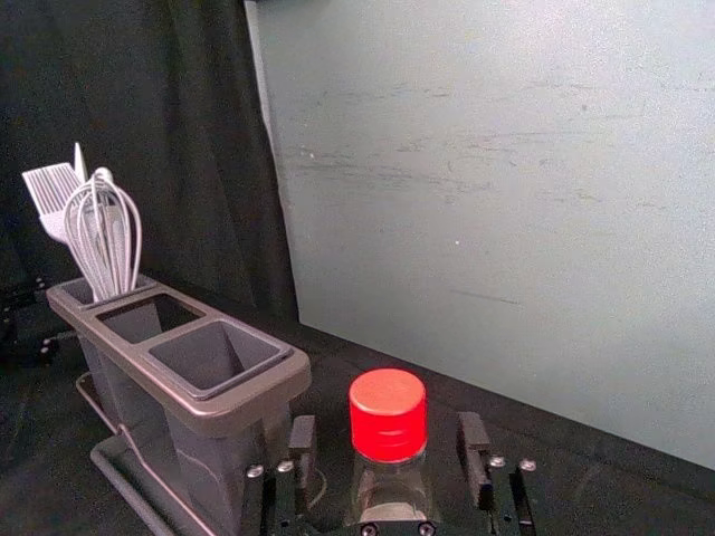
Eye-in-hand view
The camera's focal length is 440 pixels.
Of point [279, 268] and point [609, 257], the lower depth value goes to point [609, 257].
By my estimate, point [694, 46] is 47.6 cm from the camera.
The range from the camera to point [118, 500] is 33.5 cm.
The distance between the lens and point [186, 38] is 81.4 cm.
The estimated depth of point [201, 424] from the camera is 17.7 cm.
The straight-line distance between point [547, 107] and point [694, 46] is 15.9 cm.
Point [547, 107] is at a depth of 58.6 cm.
